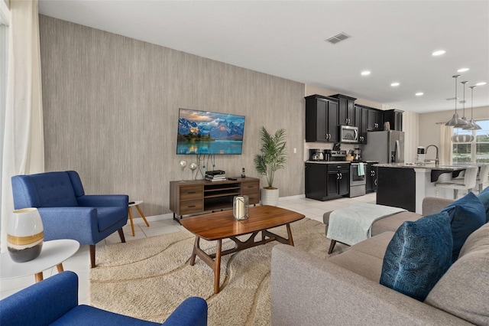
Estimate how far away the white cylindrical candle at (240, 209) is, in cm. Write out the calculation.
Edges: (239, 196), (240, 219)
Physical span ≈ 22.7 cm
Span in the image = √((240 - 239)² + (219 - 196)²) = 23 px
Focal length ≈ 240 px
Distance = focal length · physical span / span in the image = 240 · 22.7 / 23 = 236.9 cm
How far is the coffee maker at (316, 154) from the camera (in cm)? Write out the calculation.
Edges: (309, 155), (323, 155)
Physical span ≈ 35.4 cm
Span in the image = 323 - 309 = 14 px
Distance = focal length · physical span / span in the image = 240 · 35.4 / 14 = 606.9 cm
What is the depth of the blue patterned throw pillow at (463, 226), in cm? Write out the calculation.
Edges: (470, 192), (453, 262)
Physical span ≈ 34.6 cm
Span in the image = √((470 - 453)² + (262 - 192)²) = 72 px
Distance = focal length · physical span / span in the image = 240 · 34.6 / 72 = 115.3 cm
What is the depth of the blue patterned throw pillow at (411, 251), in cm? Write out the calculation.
Edges: (423, 216), (423, 301)
Physical span ≈ 29.7 cm
Span in the image = 301 - 216 = 85 px
Distance = focal length · physical span / span in the image = 240 · 29.7 / 85 = 83.9 cm
